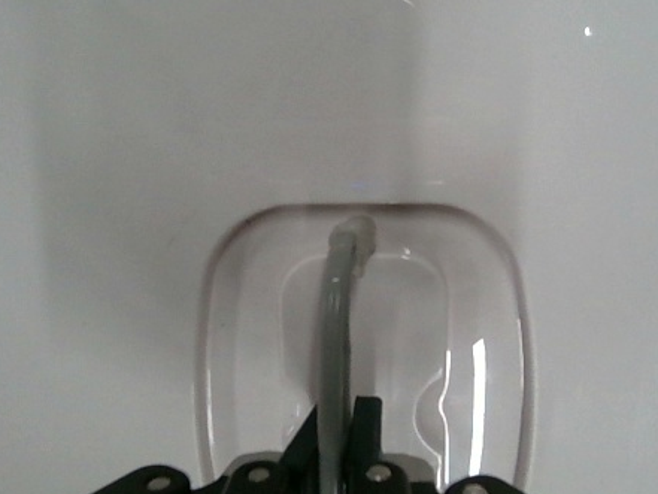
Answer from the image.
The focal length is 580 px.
what depth is the thin grey handle at [339, 317] at
Answer: 150 mm
Find the distance between pixel [585, 270] and the camera.
Answer: 163 mm
I want to know how far pixel [621, 451] is from the camera.
Answer: 172 mm
Pixel [490, 336] — depth?
Answer: 169 mm
Range to pixel [522, 481]?
Answer: 178 mm
Depth to pixel [315, 376], please.
Answer: 174 mm
How far is pixel [100, 42] from me, looking through this camera?
Answer: 165 mm
In the actual world, the thin grey handle at [339, 317] is how far from pixel [69, 247]?
Answer: 85 mm
